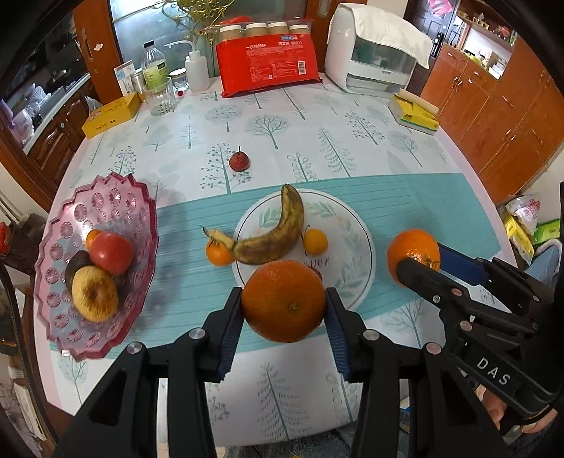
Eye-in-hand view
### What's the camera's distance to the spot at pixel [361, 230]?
Approximately 0.313m

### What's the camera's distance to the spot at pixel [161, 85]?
Approximately 0.366m

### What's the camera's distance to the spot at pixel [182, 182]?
Approximately 0.332m

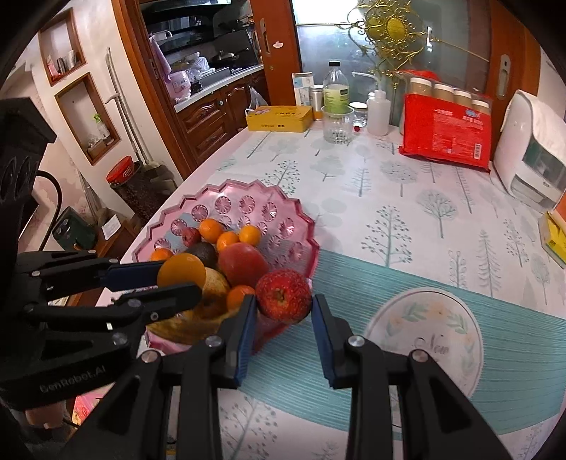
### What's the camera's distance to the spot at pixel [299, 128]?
Approximately 0.536m

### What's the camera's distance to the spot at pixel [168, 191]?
Approximately 1.363m

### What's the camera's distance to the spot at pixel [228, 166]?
Approximately 0.489m

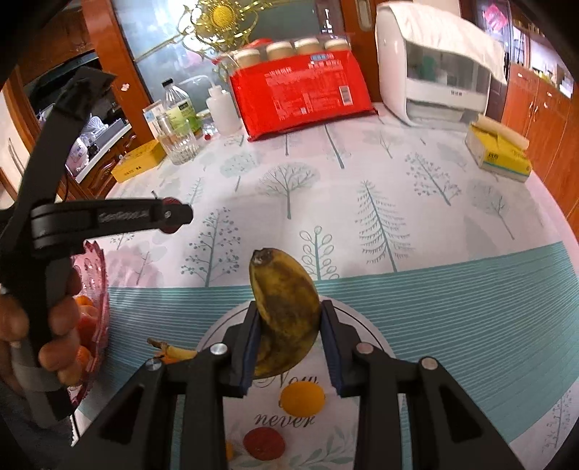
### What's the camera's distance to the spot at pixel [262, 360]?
Approximately 0.110m

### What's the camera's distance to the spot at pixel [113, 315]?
Approximately 0.237m

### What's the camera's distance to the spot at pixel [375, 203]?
Approximately 0.266m

